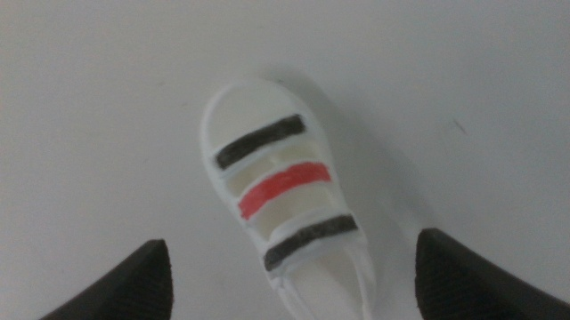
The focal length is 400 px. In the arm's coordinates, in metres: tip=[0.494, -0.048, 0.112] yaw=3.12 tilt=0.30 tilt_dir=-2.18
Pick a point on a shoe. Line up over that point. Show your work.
Shoe: at (285, 204)
Going straight down, the gripper lands at: (276, 224)
Error right in the image ≈ 0.005 m
Error up in the image ≈ 0.007 m
Image right, in the arm's axes = (cos(yaw), sin(yaw)) = (cos(3.12), sin(3.12)) = (-1.000, 0.022)
Image up, in the arm's axes = (-sin(yaw), cos(yaw)) = (-0.022, -1.000)
Move = error right · image right + error up · image up = 0.005 · (-1.000, 0.022) + 0.007 · (-0.022, -1.000) = (-0.005, -0.007) m
Goal = tip + move = (0.494, -0.048) + (-0.005, -0.007) = (0.489, -0.055) m
Length of the move = √((-0.005)² + (-0.007)²) = 0.009 m
Lined up before the move (within 0.02 m)? 0.009 < 0.02, so yes
